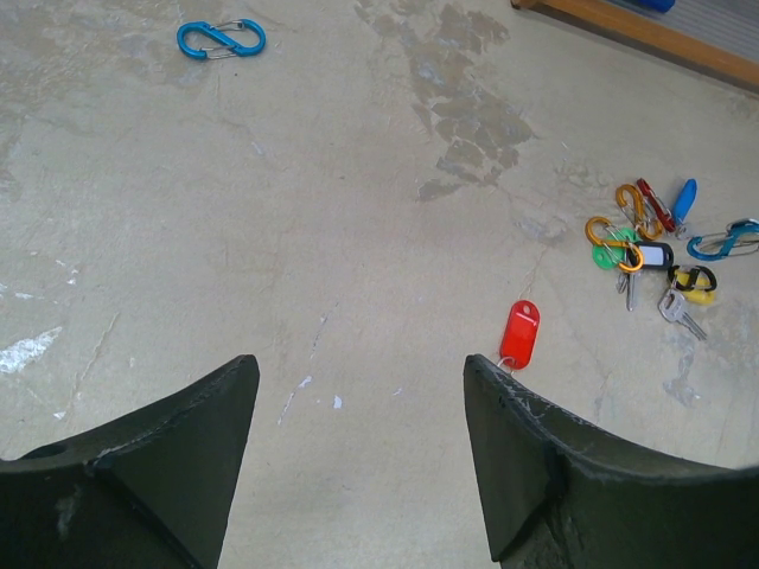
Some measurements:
### To slide the blue hook-shaped clip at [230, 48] to the horizontal centre of the photo, which way should it move, right or left?
right

### Is the x-value of the red-tagged key at [520, 334] larger than that of the blue hook-shaped clip in the image?
yes

